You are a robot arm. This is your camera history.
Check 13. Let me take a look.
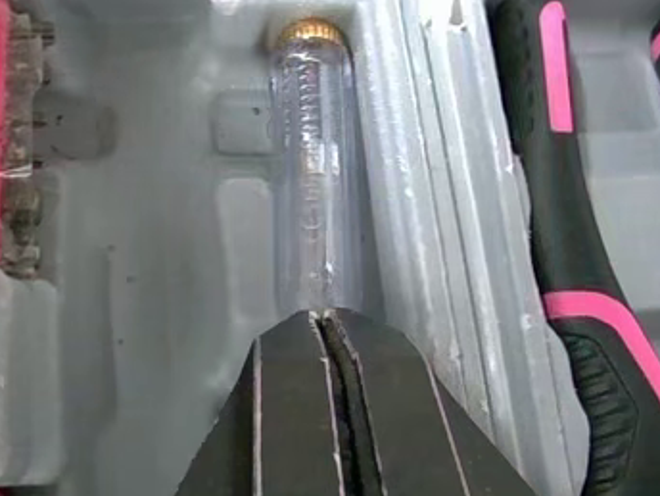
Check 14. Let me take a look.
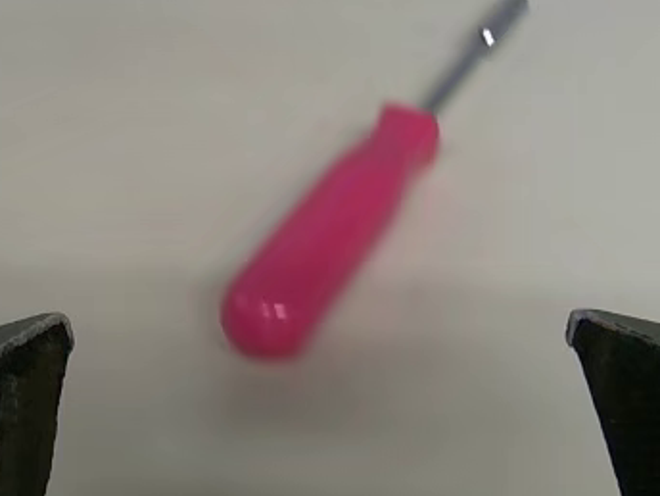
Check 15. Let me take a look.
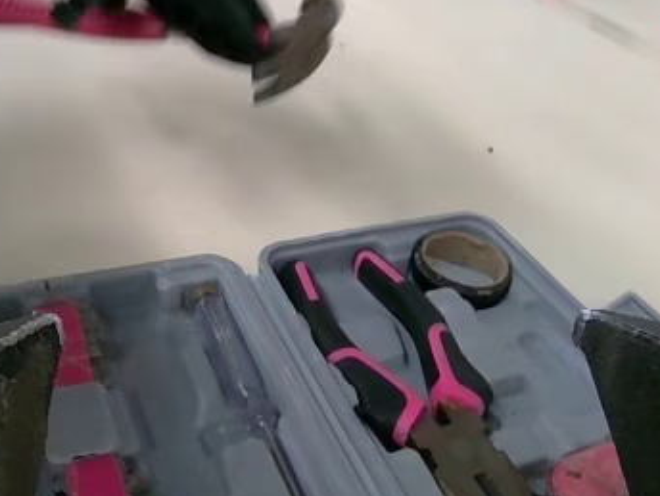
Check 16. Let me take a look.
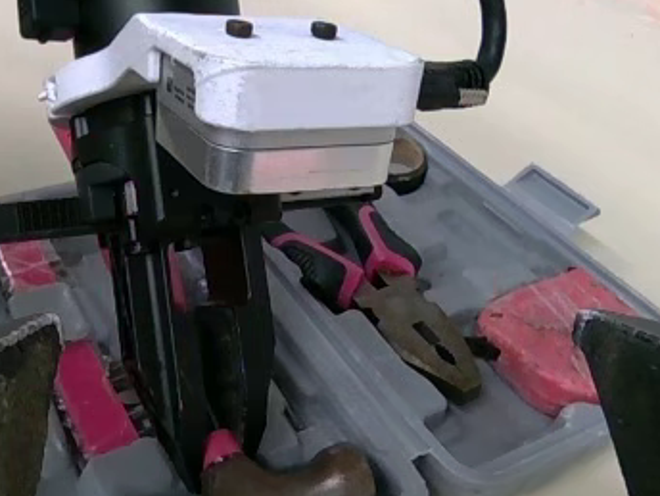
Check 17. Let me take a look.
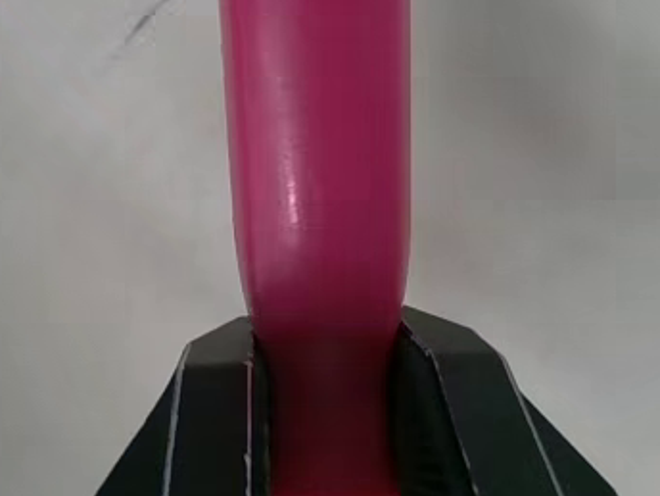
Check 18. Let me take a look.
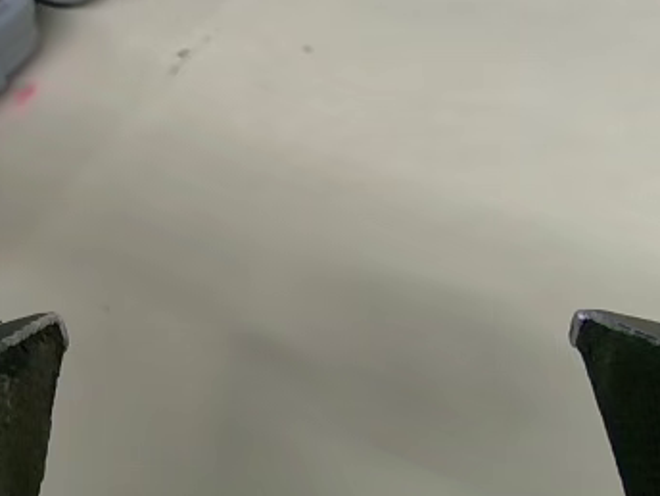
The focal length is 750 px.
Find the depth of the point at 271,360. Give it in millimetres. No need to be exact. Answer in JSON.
{"result_mm": 167}

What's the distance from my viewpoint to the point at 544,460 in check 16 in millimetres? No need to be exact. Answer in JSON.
{"result_mm": 230}

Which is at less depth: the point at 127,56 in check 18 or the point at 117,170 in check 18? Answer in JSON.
{"result": "point at 117,170 in check 18"}

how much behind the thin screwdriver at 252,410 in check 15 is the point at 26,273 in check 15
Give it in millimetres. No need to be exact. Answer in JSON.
{"result_mm": 74}

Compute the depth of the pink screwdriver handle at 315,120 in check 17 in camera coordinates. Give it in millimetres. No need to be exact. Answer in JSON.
{"result_mm": 83}

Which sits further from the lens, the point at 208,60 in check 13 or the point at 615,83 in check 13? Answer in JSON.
{"result": "point at 615,83 in check 13"}

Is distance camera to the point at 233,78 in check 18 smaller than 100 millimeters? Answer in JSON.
{"result": false}

